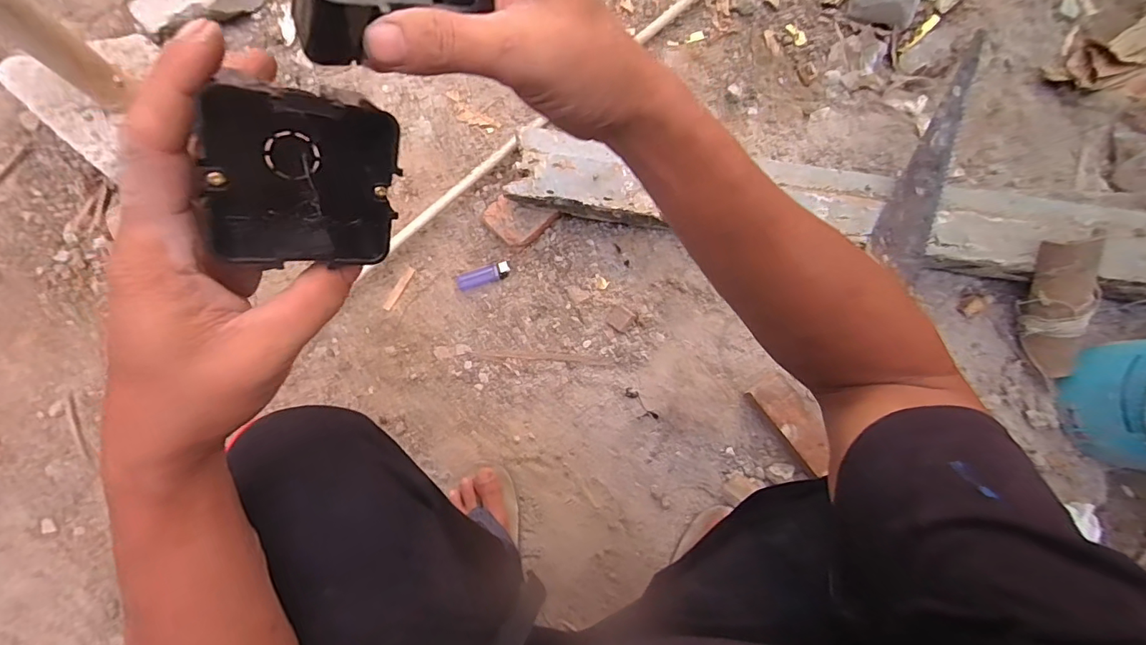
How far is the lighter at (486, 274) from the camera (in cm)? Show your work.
Opposite edges: (456, 285), (510, 267)
Physical span: about 8.7 cm
Apparent span = sqrt((510 - 456)^2 + (285 - 267)^2) = 57 px
Focal length: about 490 px
Depth = focal length * physical span / apparent span = 490 * 8.7 / 57 = 74.8 cm
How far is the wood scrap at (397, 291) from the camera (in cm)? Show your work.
Opposite edges: (413, 267), (385, 310)
Physical span: about 7.9 cm
Apparent span = sqrt((413 - 385)^2 + (310 - 267)^2) = 51 px
Depth = focal length * physical span / apparent span = 490 * 7.9 / 51 = 75.9 cm
